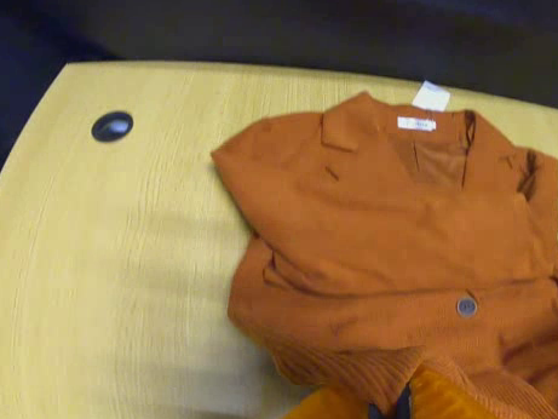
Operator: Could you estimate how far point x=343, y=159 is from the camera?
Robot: 401 mm
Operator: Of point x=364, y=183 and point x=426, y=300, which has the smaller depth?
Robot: Point x=426, y=300
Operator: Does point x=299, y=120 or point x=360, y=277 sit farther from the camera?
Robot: Point x=299, y=120
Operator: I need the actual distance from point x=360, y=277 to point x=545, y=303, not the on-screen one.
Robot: 202 mm
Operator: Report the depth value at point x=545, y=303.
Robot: 316 mm
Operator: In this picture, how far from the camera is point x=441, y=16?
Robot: 357 mm
